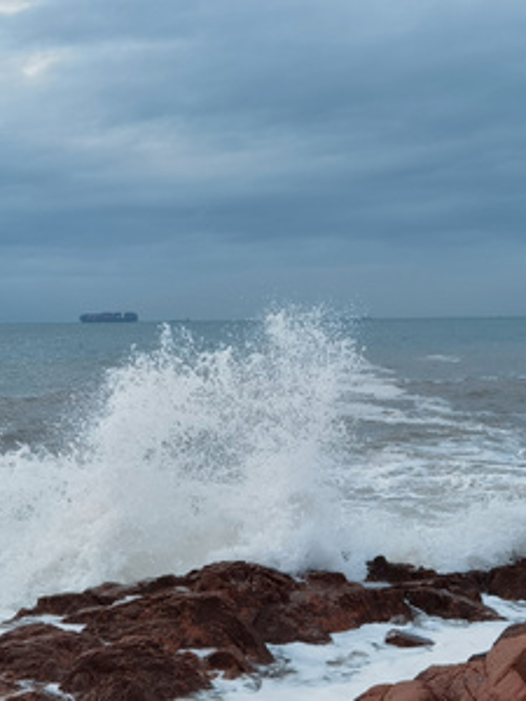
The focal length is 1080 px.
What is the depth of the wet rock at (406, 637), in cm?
761.7
